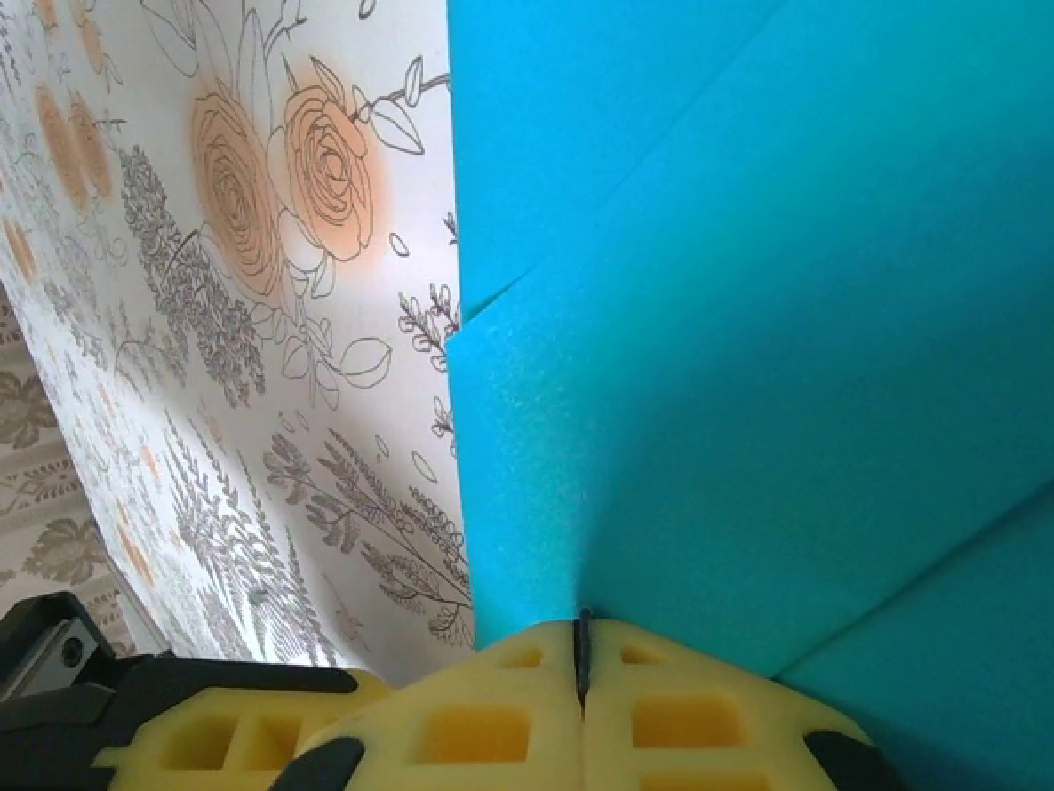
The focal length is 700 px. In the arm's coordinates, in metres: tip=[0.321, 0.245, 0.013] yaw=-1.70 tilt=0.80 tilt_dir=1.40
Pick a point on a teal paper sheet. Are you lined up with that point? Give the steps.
Teal paper sheet: at (772, 372)
Going straight down, the gripper lands at: (594, 646)
Error right in the image ~ 0.022 m
Error up in the image ~ 0.046 m
Image right, in the arm's axes = (cos(yaw), sin(yaw)) = (cos(-1.70), sin(-1.70)) = (-0.129, -0.992)
Image up, in the arm's axes = (-sin(yaw), cos(yaw)) = (0.992, -0.129)
Move = error right * image right + error up * image up = 0.022 * (-0.129, -0.992) + 0.046 * (0.992, -0.129) = (0.043, -0.028) m
Goal = tip + move = (0.321, 0.245) + (0.043, -0.028) = (0.364, 0.217) m
Distance to move = sqrt(0.043**2 + (-0.028)**2) = 0.051 m
Lined up (within 0.02 m)? 0.051 >= 0.02, so no
